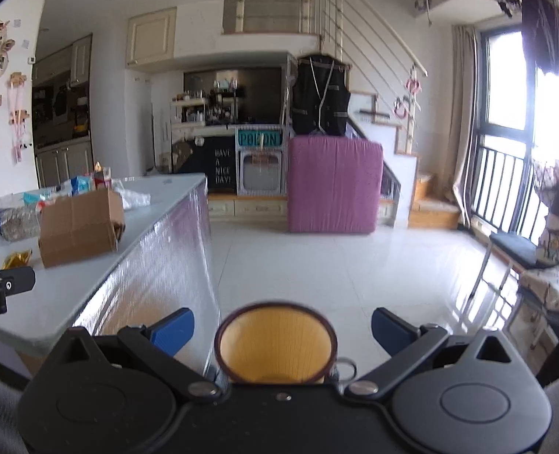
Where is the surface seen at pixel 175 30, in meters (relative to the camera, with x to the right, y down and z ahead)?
(-0.879, -1.669, 1.747)

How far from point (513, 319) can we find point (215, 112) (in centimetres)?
257.8

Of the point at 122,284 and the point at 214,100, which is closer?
the point at 122,284

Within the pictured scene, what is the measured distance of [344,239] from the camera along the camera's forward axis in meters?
2.17

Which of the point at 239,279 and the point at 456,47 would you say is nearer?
the point at 239,279

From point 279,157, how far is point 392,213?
1160mm

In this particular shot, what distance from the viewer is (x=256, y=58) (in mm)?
2101

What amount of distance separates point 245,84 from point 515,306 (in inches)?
106.09

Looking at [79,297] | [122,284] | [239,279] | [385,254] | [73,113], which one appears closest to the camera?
[79,297]

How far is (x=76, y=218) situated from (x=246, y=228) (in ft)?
6.69

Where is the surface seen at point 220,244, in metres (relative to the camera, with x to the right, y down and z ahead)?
(-0.449, 0.129, 2.055)

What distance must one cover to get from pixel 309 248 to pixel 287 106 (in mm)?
1141

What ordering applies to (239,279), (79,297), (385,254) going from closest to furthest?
1. (79,297)
2. (239,279)
3. (385,254)

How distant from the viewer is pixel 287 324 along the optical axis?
63.7 cm

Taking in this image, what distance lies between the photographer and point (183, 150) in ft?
7.51

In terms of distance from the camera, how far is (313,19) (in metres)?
1.77

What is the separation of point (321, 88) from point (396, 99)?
0.67 m

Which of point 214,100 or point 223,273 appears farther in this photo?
point 214,100

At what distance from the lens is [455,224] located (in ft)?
7.91

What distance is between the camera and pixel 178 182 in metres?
0.72

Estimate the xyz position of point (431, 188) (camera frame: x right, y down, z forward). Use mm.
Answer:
(1699, -454, 2732)

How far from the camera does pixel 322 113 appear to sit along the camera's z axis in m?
2.03

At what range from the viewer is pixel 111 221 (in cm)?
33.0
